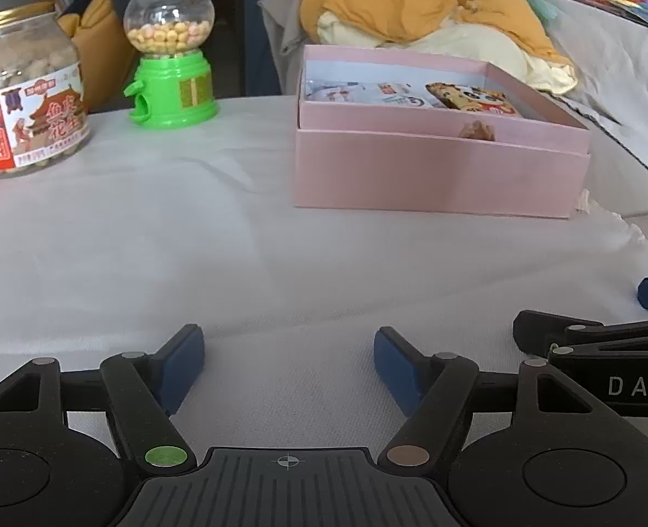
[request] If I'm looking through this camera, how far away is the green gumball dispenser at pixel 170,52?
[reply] ~31.6 centimeters
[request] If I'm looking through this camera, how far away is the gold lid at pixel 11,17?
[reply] ~21.0 centimeters
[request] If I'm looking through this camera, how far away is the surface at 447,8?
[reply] ~82.7 centimeters
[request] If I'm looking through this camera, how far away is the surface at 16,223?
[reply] ~21.6 centimeters
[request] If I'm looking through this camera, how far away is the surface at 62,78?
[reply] ~26.0 centimeters
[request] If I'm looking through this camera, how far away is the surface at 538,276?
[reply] ~20.6 centimeters
